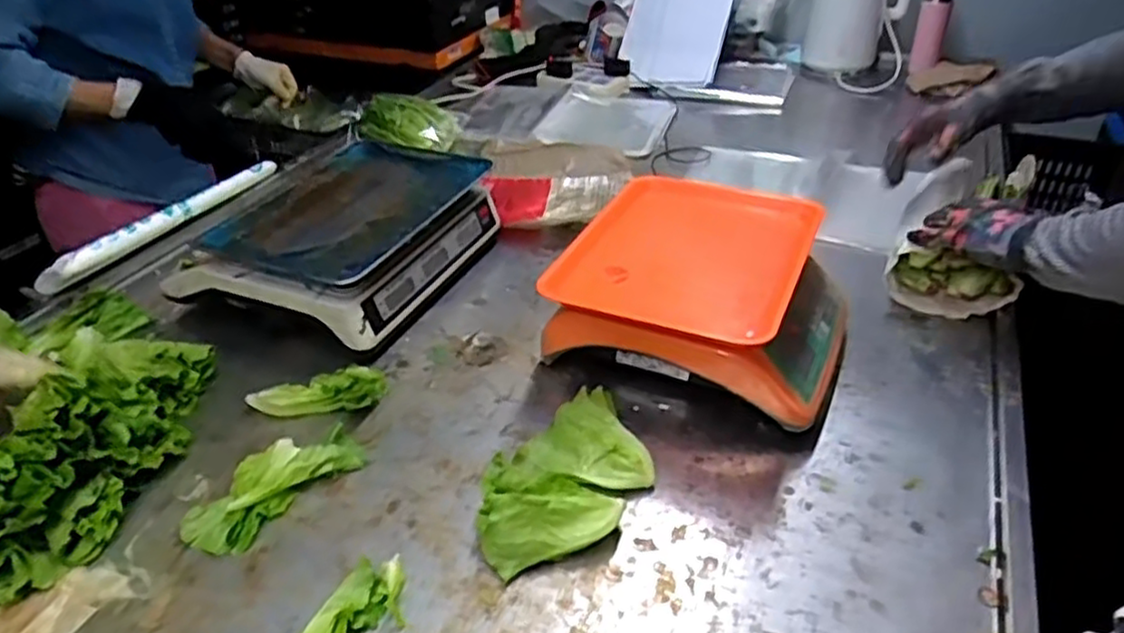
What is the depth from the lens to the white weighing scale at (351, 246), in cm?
96.5
